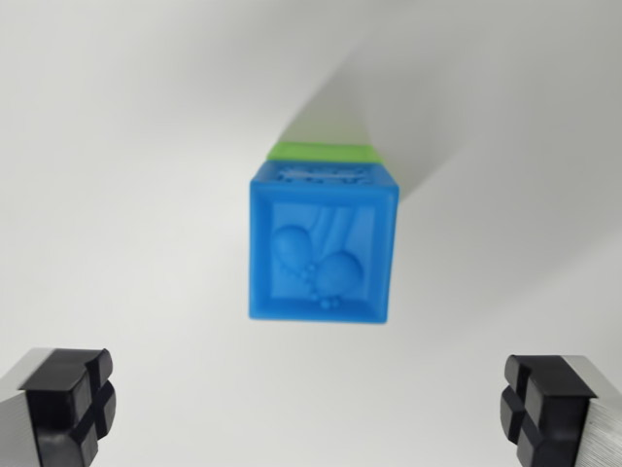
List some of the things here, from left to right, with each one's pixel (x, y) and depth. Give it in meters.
green block: [282, 151], 0.242 m
blue block: [323, 233], 0.182 m

